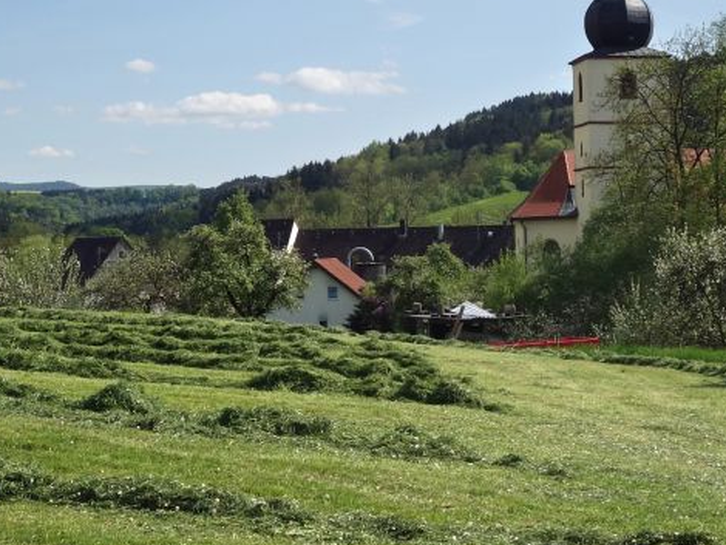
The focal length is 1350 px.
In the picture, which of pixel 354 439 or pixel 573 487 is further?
pixel 354 439

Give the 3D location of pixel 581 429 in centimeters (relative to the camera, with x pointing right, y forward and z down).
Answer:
(448, 2763, 322)

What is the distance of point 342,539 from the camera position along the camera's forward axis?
14.7 metres

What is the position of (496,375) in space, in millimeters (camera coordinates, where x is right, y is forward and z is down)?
(3718, 37482, 2867)

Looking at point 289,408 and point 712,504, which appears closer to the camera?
point 712,504

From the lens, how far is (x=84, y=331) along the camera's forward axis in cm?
3920

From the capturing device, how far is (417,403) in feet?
100

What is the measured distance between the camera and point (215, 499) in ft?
52.4

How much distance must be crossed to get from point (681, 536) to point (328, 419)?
10856 millimetres

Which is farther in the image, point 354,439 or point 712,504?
point 354,439

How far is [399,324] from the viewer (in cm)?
7902

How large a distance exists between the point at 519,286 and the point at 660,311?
17.4 metres

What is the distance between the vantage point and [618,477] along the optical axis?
20365 mm

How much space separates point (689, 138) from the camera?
63.6 metres

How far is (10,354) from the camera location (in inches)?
1279

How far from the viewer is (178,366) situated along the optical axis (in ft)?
114

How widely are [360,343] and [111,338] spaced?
7.54 meters

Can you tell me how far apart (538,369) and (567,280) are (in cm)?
2536

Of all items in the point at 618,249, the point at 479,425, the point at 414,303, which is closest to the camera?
the point at 479,425

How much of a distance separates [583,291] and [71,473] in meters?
49.2

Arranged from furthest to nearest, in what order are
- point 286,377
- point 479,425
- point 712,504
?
1. point 286,377
2. point 479,425
3. point 712,504

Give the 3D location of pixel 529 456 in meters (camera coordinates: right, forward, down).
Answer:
(2.75, 22.37, 3.03)

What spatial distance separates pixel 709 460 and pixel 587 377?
15679 mm
